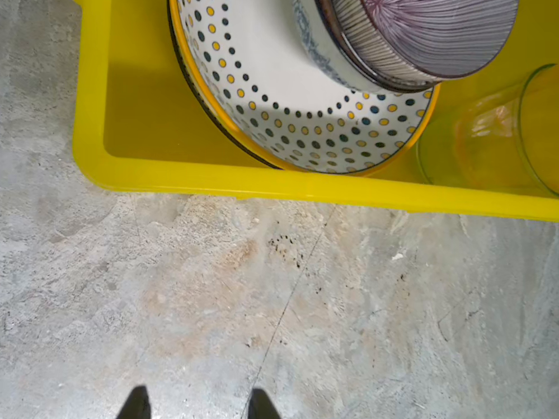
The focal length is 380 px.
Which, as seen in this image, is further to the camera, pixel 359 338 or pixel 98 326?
pixel 359 338

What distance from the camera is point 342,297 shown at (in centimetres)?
32.0

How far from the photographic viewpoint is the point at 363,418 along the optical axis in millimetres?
326

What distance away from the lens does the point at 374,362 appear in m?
0.333

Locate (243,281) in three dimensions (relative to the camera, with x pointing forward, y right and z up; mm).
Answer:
(278, -29, -49)

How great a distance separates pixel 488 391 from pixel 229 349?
254 mm

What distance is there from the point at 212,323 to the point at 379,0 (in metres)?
0.225

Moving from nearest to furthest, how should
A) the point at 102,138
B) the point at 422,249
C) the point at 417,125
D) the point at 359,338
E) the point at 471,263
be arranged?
the point at 102,138
the point at 417,125
the point at 359,338
the point at 422,249
the point at 471,263

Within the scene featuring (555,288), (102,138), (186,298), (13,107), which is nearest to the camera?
(102,138)

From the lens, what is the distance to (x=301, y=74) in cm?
26.2

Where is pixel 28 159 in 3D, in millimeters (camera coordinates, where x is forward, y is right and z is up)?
(207, -156, 28)

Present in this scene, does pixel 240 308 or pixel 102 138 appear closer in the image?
pixel 102 138

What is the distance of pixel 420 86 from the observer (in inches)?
9.11

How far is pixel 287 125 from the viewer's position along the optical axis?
0.837 feet

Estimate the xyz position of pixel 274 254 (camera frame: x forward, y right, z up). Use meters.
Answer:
(0.291, -0.007, -0.031)

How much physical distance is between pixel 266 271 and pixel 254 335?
0.043m

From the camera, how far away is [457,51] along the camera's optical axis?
23.6 centimetres

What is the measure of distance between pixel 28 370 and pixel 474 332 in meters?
0.366

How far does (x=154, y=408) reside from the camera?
0.244 metres

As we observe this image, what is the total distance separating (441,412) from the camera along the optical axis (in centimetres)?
36.5

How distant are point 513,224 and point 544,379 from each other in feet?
0.460

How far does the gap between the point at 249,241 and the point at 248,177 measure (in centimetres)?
11.4

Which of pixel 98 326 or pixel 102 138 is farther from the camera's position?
pixel 98 326
